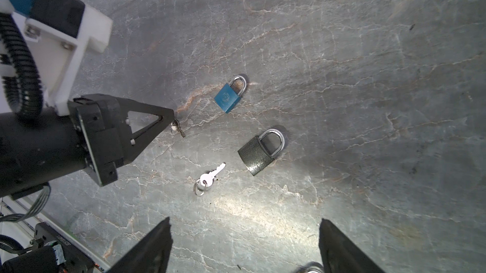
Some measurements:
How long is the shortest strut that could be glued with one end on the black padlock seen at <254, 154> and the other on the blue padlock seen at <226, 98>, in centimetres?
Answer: 4.3
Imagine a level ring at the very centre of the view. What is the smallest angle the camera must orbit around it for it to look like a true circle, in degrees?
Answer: 23
